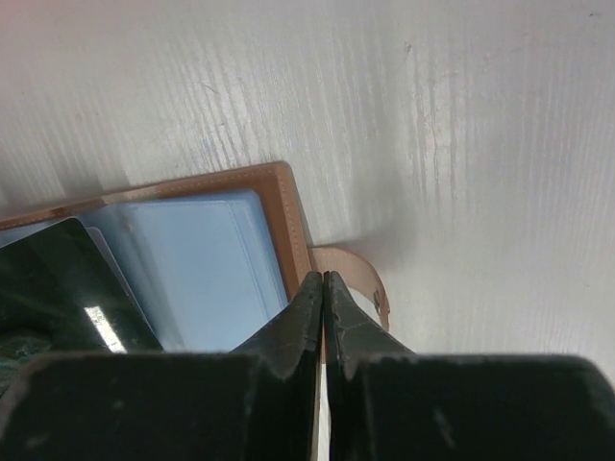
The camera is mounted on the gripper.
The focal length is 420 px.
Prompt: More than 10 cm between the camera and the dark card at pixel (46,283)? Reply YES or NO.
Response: YES

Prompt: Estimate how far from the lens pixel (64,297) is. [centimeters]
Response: 17.2 cm

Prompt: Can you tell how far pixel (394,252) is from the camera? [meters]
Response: 0.184 m

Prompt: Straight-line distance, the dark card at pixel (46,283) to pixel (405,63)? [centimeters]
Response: 16.2 cm

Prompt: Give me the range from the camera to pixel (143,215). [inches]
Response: 7.2 in

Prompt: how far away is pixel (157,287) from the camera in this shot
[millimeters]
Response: 198 mm

